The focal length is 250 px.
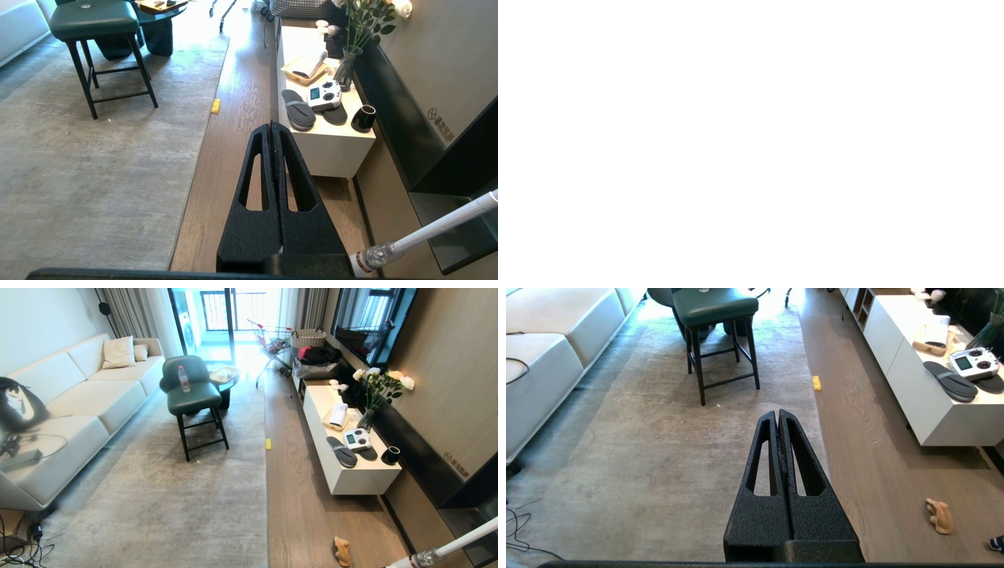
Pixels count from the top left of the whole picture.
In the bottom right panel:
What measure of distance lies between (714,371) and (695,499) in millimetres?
1022

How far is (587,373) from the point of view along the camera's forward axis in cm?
187.8

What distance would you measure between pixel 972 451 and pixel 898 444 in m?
0.392

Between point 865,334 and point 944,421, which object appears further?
point 865,334

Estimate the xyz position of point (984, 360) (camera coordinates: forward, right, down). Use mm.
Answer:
(1127, 1028, -319)

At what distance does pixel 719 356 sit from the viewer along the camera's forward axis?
200.4 cm

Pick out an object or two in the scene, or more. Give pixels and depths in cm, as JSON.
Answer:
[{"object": "cloth", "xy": [939, 516], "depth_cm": 107.5}]

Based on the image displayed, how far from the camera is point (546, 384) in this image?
1.377 metres

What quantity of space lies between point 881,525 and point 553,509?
151.2cm

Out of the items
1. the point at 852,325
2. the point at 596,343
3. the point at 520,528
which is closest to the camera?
the point at 520,528

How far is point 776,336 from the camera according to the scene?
2.221 metres

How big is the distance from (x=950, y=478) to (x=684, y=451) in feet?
4.592

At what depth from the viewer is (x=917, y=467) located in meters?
1.325

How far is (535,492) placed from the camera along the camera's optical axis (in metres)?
1.240

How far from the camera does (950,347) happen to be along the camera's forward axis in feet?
4.408

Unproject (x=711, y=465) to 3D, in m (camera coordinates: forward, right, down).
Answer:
(1.338, -0.233, 0.179)

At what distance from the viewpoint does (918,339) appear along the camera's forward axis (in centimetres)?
132.2

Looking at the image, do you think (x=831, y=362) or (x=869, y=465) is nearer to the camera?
(x=869, y=465)
